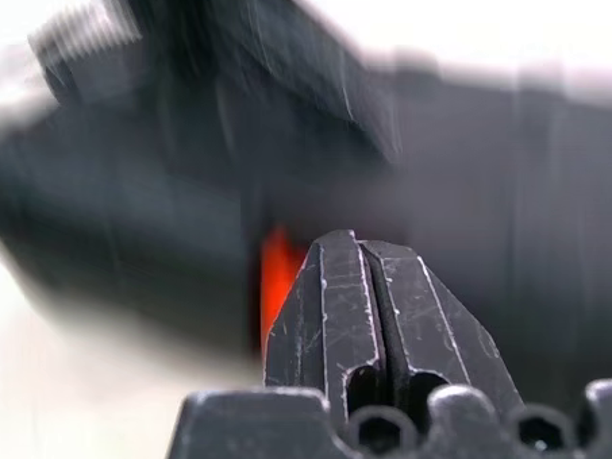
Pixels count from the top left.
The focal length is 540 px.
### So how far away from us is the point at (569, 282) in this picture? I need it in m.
0.095

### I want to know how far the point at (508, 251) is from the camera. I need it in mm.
101

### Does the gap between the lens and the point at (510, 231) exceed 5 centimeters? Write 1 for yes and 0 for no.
1

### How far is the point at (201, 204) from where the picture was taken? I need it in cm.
10.9

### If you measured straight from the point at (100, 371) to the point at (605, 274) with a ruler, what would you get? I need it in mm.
138

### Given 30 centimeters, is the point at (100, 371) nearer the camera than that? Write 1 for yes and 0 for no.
1

